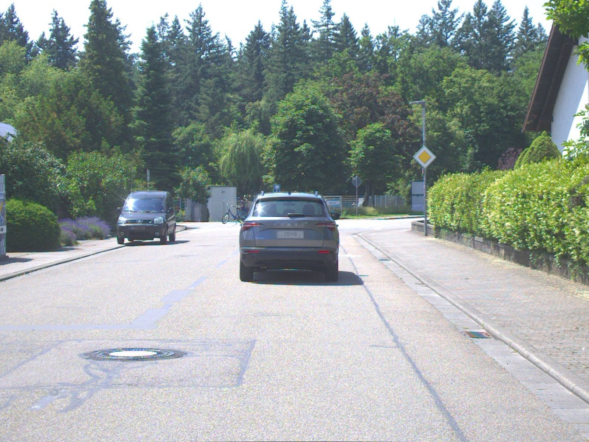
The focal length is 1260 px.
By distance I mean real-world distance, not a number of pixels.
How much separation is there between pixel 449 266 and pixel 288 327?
40.9 ft

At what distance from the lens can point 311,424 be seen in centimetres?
846

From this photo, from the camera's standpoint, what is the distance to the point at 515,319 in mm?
15370

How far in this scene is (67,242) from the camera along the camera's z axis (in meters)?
37.8

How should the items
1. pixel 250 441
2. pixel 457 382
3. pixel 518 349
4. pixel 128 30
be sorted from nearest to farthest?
pixel 250 441, pixel 457 382, pixel 518 349, pixel 128 30

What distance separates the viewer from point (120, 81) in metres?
66.5

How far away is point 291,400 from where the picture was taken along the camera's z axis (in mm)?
9421

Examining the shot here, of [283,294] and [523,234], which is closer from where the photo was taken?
[283,294]

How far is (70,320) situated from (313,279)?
27.2ft

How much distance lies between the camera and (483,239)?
1298 inches

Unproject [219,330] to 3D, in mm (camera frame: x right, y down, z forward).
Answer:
(-846, 1222, 14193)

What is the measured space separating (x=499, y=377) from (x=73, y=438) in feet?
13.9

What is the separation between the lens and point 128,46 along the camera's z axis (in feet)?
221

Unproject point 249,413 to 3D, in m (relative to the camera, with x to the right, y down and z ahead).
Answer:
(-0.31, 1.34, 8.84)

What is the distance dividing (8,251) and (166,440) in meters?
24.8

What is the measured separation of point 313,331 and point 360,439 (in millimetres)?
6255

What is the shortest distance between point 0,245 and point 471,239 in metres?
13.1

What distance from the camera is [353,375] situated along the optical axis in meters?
10.7

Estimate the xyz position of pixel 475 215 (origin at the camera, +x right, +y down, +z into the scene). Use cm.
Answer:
(479, -14, 3346)

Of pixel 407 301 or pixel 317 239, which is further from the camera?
pixel 317 239

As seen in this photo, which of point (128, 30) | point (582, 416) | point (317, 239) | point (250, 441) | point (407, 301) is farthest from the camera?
point (128, 30)

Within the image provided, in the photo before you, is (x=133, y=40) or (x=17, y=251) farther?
(x=133, y=40)

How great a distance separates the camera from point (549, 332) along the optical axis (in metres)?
13.9
